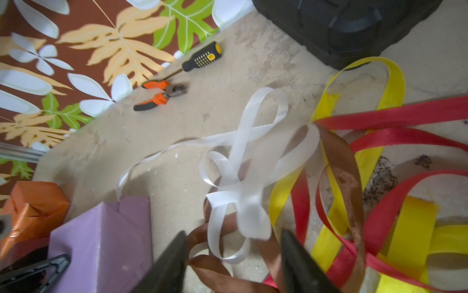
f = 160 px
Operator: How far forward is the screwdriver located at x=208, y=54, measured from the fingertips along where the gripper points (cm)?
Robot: 28.4 centimetres
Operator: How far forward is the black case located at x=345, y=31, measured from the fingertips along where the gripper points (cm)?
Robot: 13.0 centimetres
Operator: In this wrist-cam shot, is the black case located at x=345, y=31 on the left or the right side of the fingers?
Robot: right
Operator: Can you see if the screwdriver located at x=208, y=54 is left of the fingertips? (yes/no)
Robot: yes
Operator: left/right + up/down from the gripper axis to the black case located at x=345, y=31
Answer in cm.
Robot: right: 10.9 centimetres, up: 11.0 centimetres
